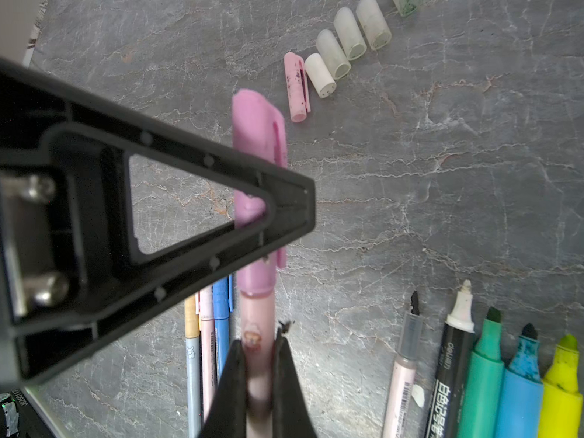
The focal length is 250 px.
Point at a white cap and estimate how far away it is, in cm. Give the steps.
Pixel: (318, 72)
Edges: (309, 56), (330, 94)
Span in the image = sqrt((330 - 309)^2 + (94 - 56)^2) = 43 px
True span: about 3.4 cm
Depth = focal length * true span / span in the image = 250 * 3.4 / 43 = 19.8 cm
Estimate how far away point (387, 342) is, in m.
0.172
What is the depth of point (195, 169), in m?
0.065
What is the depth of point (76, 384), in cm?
29.6
